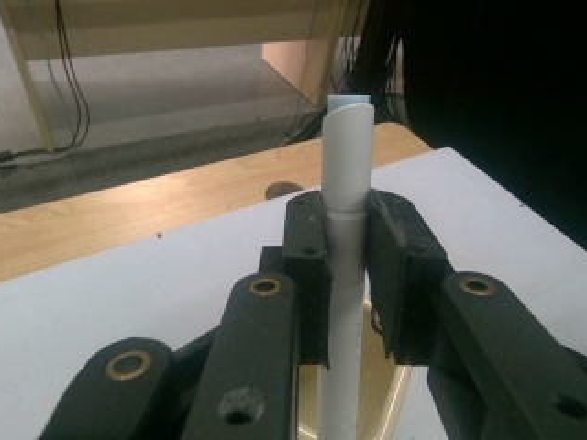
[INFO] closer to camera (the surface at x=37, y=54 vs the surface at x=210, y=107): The surface at x=37, y=54.
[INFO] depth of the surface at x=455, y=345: 0.070 metres.
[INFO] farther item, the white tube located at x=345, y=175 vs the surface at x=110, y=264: The surface at x=110, y=264.
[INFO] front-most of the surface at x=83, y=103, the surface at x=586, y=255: The surface at x=586, y=255.
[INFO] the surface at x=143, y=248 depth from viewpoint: 0.353 metres.
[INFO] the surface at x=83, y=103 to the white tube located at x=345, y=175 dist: 1.890 metres.
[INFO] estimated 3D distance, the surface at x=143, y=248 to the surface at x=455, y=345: 0.325 metres.
